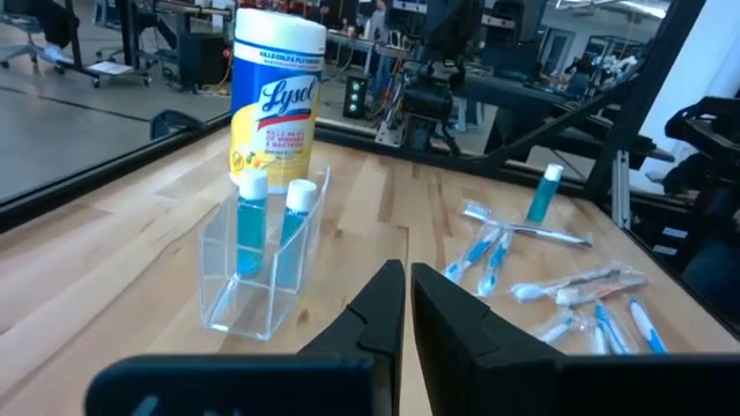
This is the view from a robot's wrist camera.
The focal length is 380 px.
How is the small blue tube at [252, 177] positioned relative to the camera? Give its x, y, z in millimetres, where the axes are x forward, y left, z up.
315, 101, 29

